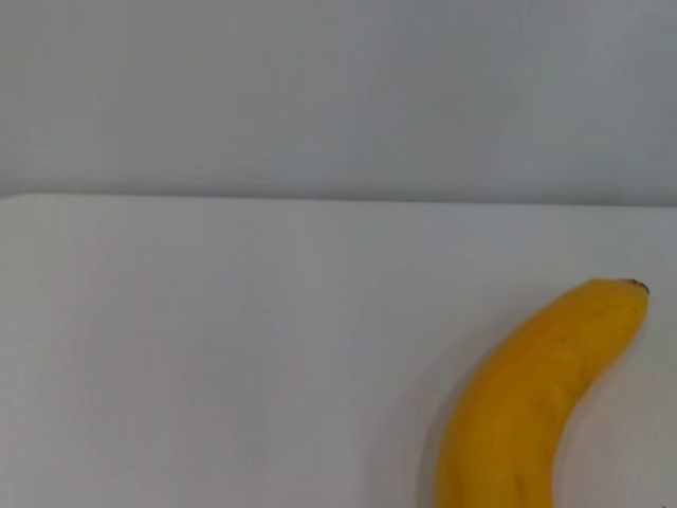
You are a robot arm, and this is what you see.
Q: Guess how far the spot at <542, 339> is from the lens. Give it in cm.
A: 27.1 centimetres.
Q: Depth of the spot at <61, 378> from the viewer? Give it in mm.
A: 287 millimetres.
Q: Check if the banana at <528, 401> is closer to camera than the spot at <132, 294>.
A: Yes.
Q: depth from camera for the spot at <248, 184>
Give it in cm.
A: 39.5 centimetres.
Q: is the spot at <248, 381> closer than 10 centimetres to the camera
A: No.
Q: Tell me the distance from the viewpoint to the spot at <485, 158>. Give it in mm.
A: 386 millimetres.
